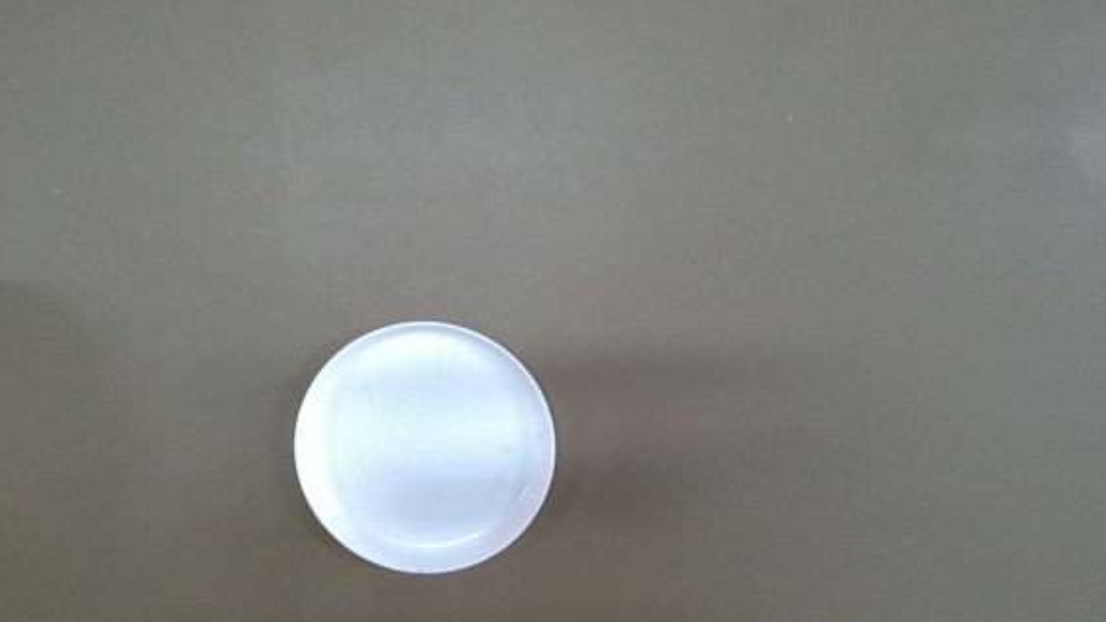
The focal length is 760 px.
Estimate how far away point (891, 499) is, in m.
0.567
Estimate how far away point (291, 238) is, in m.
0.526
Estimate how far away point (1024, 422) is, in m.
0.557
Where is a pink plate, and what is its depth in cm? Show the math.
Location: (422, 448)
Edge pixels: (295, 448), (555, 448)
Span in the image = 555 - 295 = 260 px
Real span ~ 18.5 cm
Distance from the camera = focal length * real span / span in the image = 760 * 18.5 / 260 = 54.1 cm
